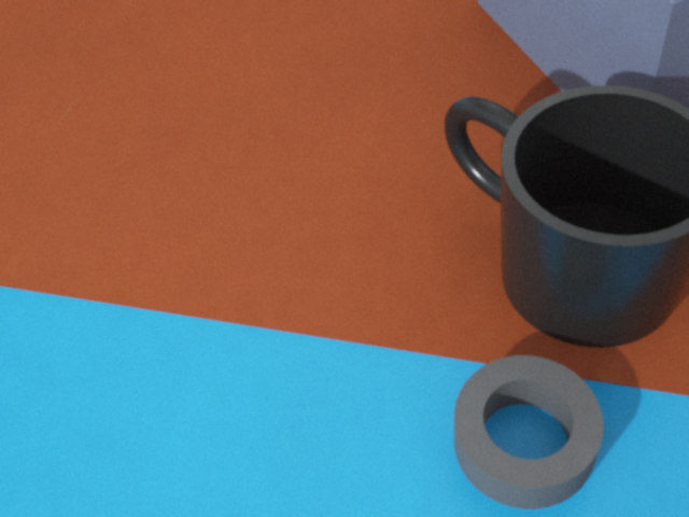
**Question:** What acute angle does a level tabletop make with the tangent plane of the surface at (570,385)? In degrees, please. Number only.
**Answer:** 0

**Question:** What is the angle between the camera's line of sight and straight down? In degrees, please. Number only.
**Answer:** 38

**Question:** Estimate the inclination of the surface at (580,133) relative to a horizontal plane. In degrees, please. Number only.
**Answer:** 88

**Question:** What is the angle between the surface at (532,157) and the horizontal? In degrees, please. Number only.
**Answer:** 88

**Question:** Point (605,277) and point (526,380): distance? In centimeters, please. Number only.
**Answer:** 4.8

